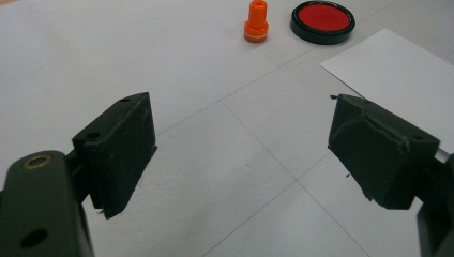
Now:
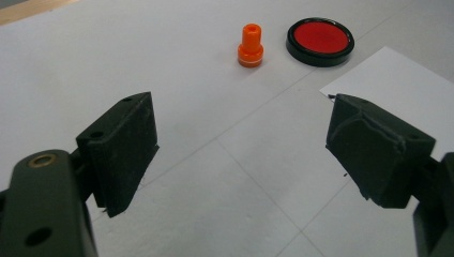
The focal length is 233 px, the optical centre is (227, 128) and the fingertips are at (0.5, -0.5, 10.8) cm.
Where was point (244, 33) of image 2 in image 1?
[251, 8]
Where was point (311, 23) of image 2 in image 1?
[314, 5]
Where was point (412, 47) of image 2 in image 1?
[411, 30]
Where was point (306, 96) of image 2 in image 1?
[307, 69]
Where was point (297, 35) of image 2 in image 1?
[301, 15]
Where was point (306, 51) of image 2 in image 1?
[309, 29]
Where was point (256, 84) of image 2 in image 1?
[260, 57]
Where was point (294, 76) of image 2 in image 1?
[297, 51]
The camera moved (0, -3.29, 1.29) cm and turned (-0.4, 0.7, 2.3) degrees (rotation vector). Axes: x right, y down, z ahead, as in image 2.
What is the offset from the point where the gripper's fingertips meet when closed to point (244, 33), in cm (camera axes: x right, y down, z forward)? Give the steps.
Same point in image 1: (251, 8)
Lens distortion: small
Corrected for the turn = (251, 8) rotated by (0.4, -0.7, -2.3) degrees = (243, 5)
Parallax in y = 5 - 33 = -28 px
Pixels from centre = 5 - 128 = -123 px
Depth = (focal length * move down - pixels from centre * move ahead) / parallax = (233 * (-3.29) - (-123) * 1.29) / (-28) = (-766.57 - (-158.67)) / (-28) = -607.9 / (-28) = 21.7 cm
Right of the camera = (x - centre x) * depth / focal length = (244 - 227) * 21.7 / 233 = 1.6 cm
Down from the camera = (y - centre y) * depth / focal length = (33 - 128) * 21.7 / 233 = -8.8 cm
Offset = (right, down, depth) - fingertips = (1.6, -8.8, 21.7) - (0.5, -0.5, 10.8) = (1.1, -8.3, 10.9) cm
Would closing now pinch that exact spot? no
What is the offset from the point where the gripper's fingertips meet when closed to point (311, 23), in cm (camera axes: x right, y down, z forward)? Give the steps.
Same point in image 1: (314, 5)
Lens distortion: small
Corrected for the turn = (314, 5) rotated by (0.4, -0.7, -2.3) degrees = (306, 0)
Parallax in y = 0 - 23 = -23 px
Pixels from centre = 0 - 128 = -128 px
Depth = (focal length * move down - pixels from centre * move ahead) / parallax = (233 * (-3.29) - (-128) * 1.29) / (-23) = (-766.57 - (-165.12)) / (-23) = -601.45 / (-23) = 26.2 cm
Right of the camera: about 9.5 cm
Down from the camera: about -12.0 cm
Offset = (right, down, depth) - fingertips = (9.5, -12.0, 26.2) - (0.5, -0.5, 10.8) = (9.0, -11.5, 15.4) cm
Would closing now pinch that exact spot? no
